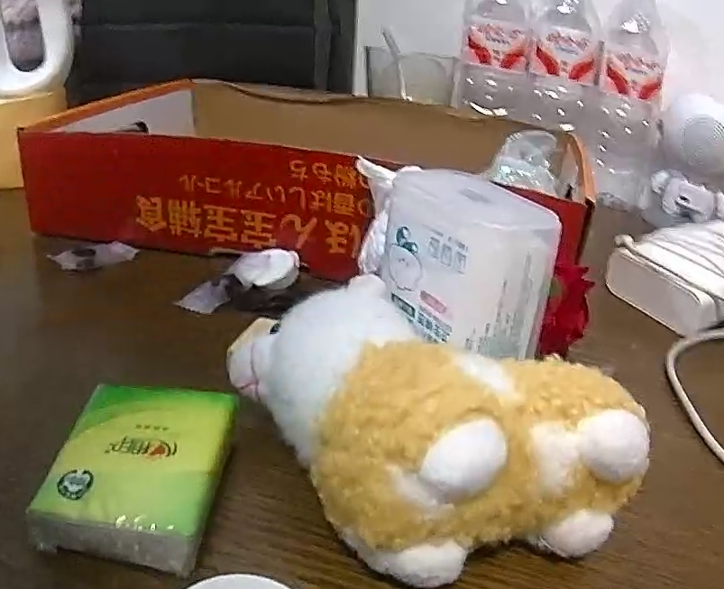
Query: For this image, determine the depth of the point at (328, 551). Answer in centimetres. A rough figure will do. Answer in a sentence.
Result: Relative to the camera, the point at (328, 551) sits at a depth of 19 cm.
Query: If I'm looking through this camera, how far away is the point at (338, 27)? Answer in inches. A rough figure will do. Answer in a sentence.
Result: The point at (338, 27) has a depth from the camera of 24 in.
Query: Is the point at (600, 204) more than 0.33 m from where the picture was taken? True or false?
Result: True
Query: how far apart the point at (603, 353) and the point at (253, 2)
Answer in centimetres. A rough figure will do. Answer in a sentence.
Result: The Euclidean distance from the point at (603, 353) to the point at (253, 2) measures 43 cm.
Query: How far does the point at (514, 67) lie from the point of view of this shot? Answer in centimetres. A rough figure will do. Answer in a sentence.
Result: From the viewpoint of this photo, the point at (514, 67) is 58 cm away.
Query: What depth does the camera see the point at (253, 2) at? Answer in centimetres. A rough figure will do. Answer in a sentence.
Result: The distance from the camera to the point at (253, 2) is 56 cm.
